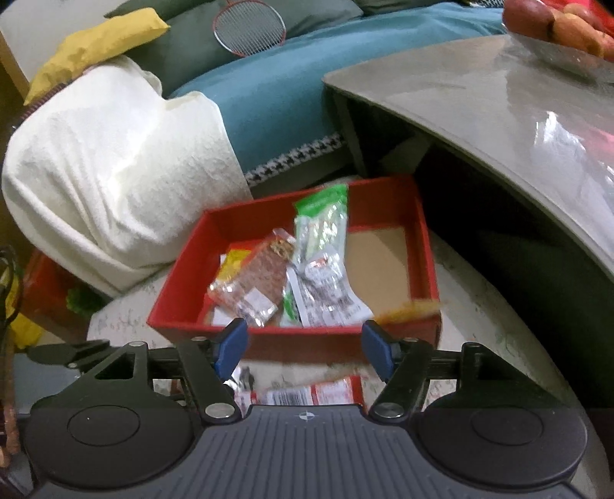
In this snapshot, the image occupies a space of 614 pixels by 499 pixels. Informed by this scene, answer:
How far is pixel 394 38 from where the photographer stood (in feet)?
1.17

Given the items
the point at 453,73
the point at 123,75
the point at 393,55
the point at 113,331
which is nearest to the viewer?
the point at 453,73

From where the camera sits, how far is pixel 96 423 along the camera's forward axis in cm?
4.2

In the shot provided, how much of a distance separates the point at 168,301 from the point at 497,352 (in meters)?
0.34

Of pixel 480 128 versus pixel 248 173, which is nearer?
pixel 480 128

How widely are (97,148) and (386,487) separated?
1.614 feet

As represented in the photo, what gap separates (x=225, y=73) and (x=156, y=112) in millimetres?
205

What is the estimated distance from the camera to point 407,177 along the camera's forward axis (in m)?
0.29

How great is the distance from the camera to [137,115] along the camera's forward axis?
0.45 m

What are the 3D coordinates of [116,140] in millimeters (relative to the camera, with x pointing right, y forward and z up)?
(-322, 377, 202)

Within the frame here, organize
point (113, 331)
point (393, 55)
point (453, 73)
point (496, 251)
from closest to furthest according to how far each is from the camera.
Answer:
1. point (496, 251)
2. point (453, 73)
3. point (393, 55)
4. point (113, 331)

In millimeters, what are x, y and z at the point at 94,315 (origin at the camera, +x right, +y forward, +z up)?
(-413, 437, -108)

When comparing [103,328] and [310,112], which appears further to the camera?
[103,328]

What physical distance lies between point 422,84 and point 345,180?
8.54 inches

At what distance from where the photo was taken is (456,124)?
0.18 metres

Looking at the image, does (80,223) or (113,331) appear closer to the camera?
(80,223)

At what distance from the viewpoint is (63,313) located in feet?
1.38

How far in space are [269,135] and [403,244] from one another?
0.723ft

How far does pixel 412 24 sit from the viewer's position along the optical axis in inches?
14.90

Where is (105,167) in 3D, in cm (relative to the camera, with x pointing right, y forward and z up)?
(-31.1, 34.6, 14.2)

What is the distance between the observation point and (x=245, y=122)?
34.0 cm

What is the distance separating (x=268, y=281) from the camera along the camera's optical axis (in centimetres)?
31.7

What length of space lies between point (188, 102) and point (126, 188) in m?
0.27
